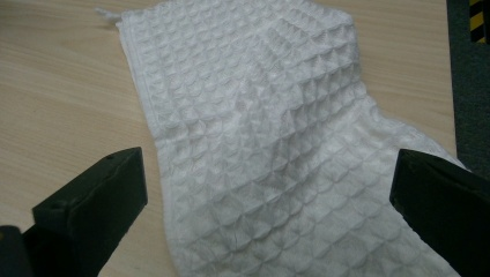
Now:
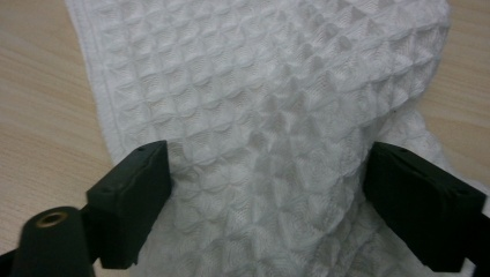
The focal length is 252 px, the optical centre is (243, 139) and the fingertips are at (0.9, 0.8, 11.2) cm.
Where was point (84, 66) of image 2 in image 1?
[131, 73]
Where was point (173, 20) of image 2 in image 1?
[188, 43]
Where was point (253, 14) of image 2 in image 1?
[239, 37]
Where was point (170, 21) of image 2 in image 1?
[185, 44]
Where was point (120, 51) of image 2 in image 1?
[154, 63]
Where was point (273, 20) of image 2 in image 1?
[251, 40]
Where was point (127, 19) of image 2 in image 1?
[158, 44]
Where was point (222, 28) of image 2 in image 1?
[219, 46]
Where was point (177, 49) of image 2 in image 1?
[190, 59]
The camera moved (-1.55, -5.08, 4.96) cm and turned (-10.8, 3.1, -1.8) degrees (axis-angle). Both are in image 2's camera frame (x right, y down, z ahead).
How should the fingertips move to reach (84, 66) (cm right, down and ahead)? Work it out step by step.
Same point in image 1: (131, 73)
Lens distortion: small
Corrected for the turn = (131, 73) rotated by (10.8, -3.1, 1.8) degrees = (108, 12)
Disparity in y = 12 - 66 = -54 px
Pixels from centre = 12 - 139 = -127 px
Depth = (focal length × move down - pixels from centre × move ahead) / disparity = (252 × (-5.08) - (-127) × 4.96) / (-54) = (-1280.16 - (-629.92)) / (-54) = -650.24 / (-54) = 12.0 cm
Right of the camera = (x - centre x) × depth / focal length = (84 - 243) × 12.0 / 252 = -7.6 cm
Down from the camera = (y - centre y) × depth / focal length = (66 - 139) × 12.0 / 252 = -3.5 cm
From the fingertips = (right, down, depth) - fingertips = (-7.6, -3.5, 12.0) - (0.9, 0.8, 11.2) = (-8.5, -4.3, 0.8) cm
Between the fingers? no
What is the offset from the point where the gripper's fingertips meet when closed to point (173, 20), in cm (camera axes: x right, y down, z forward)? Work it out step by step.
Same point in image 1: (188, 43)
Lens distortion: small
Corrected for the turn = (188, 43) rotated by (10.8, -3.1, 1.8) degrees = (171, -20)
Disparity in y = -20 - 20 = -40 px
Pixels from centre = -20 - 139 = -159 px
Depth = (focal length × move down - pixels from centre × move ahead) / disparity = (252 × (-5.08) - (-159) × 4.96) / (-40) = (-1280.16 - (-788.64)) / (-40) = -491.52 / (-40) = 12.3 cm
Right of the camera = (x - centre x) × depth / focal length = (173 - 243) × 12.3 / 252 = -3.4 cm
Down from the camera = (y - centre y) × depth / focal length = (20 - 139) × 12.3 / 252 = -5.8 cm
From the fingertips = (right, down, depth) - fingertips = (-3.4, -5.8, 12.3) - (0.9, 0.8, 11.2) = (-4.3, -6.6, 1.1) cm
Between the fingers? no
